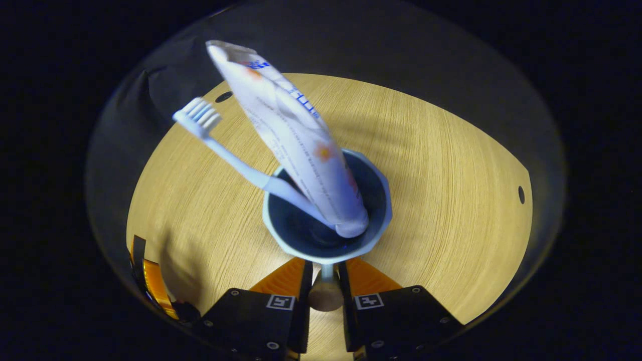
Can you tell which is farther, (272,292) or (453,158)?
(453,158)

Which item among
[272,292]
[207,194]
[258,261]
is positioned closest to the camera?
[272,292]

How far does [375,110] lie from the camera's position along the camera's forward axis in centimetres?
25.0

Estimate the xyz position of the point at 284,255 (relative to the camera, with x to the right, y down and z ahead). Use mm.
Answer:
(-47, 100, 176)

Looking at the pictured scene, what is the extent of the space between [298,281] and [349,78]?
412 mm

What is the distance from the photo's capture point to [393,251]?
0.537 ft

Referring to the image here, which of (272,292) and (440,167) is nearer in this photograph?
(272,292)

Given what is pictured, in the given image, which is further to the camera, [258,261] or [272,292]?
[258,261]

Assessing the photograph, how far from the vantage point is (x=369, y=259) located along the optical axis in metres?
0.16

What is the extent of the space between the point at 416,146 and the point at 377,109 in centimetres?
10.5

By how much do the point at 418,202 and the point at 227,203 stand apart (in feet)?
0.87

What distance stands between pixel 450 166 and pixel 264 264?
1.056 ft

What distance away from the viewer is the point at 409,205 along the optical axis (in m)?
0.18

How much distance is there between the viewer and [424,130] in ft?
0.75

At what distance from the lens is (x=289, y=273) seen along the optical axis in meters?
0.09

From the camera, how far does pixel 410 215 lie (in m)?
0.18

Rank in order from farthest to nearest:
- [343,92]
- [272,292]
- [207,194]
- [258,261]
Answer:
[343,92] > [207,194] > [258,261] > [272,292]

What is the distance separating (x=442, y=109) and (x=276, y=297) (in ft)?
1.42

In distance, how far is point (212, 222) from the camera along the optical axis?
0.20m

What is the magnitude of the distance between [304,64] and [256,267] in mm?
462

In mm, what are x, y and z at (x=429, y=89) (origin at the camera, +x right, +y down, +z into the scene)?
(221, -220, 216)

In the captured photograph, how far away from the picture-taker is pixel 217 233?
191 mm

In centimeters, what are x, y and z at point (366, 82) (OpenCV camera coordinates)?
(10.2, -26.3, 28.4)
